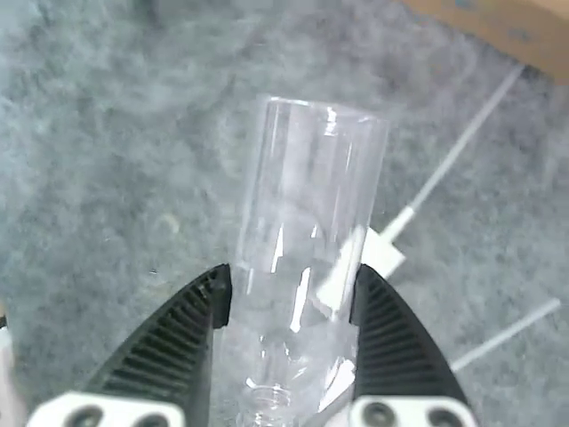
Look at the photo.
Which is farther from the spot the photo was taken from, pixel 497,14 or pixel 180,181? Pixel 180,181
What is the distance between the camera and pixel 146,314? 0.194 m
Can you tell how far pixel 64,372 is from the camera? 0.201 m
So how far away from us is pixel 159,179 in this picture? 0.180 m
